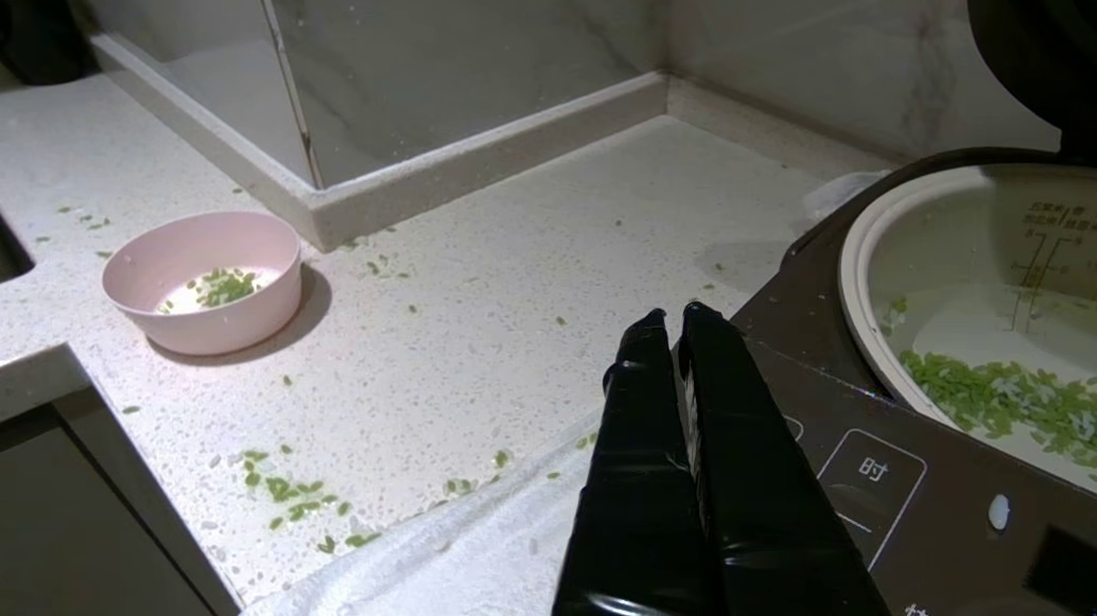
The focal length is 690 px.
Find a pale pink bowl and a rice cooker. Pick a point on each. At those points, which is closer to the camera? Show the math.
Pale pink bowl: at (215, 321), depth ≈ 41.6 cm
Rice cooker: at (1010, 529), depth ≈ 13.9 cm
Depths: 13.9 < 41.6
Closer: rice cooker
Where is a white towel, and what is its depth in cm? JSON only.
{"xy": [427, 592], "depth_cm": 32.6}
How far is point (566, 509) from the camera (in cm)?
36.5
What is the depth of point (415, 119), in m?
0.547
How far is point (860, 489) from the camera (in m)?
0.148
